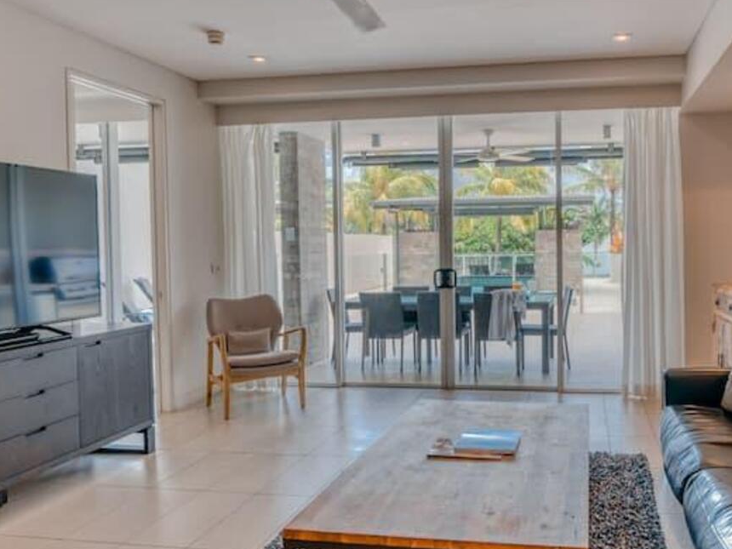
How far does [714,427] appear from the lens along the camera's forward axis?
2789 mm

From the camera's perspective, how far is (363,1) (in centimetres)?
296

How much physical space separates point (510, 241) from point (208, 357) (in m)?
2.73

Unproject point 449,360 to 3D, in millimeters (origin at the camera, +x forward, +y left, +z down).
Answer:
(5781, -797, 794)

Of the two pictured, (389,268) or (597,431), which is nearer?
(597,431)

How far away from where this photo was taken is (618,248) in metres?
5.12

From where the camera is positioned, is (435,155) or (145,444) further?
(435,155)

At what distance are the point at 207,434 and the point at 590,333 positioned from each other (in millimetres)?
3219

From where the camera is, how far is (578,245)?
5.31 m

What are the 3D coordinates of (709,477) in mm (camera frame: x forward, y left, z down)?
(2272, -1342, 801)

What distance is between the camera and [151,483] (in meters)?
3.90

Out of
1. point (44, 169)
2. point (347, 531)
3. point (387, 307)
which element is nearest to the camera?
point (347, 531)

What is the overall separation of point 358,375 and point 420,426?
10.1 feet

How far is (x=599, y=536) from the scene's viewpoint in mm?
2681

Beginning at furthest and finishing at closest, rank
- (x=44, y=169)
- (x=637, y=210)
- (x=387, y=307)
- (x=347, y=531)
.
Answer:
(x=387, y=307) > (x=637, y=210) > (x=44, y=169) > (x=347, y=531)

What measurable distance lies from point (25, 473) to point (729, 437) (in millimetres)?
3490

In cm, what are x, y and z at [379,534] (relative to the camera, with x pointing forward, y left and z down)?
(199, -5, 80)

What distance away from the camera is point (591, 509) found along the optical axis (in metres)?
2.97

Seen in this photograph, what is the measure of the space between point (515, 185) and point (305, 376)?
2.63 meters

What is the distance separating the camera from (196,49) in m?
4.93

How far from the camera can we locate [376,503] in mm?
2221

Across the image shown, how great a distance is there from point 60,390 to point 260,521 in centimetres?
140

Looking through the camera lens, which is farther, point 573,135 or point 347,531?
point 573,135
